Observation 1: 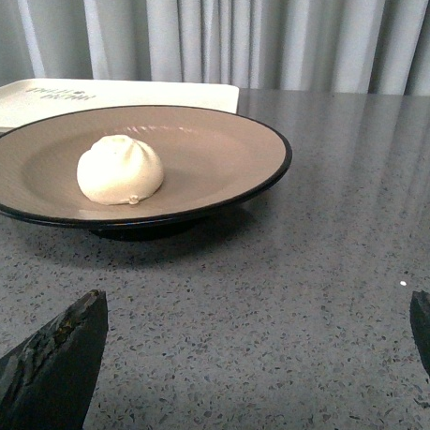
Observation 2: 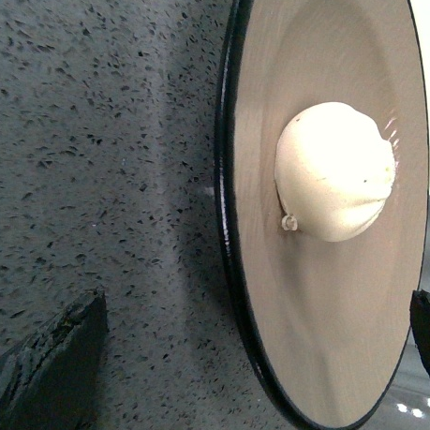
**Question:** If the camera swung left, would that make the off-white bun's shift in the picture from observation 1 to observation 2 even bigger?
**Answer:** yes

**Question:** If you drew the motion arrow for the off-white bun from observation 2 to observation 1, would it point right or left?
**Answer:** left

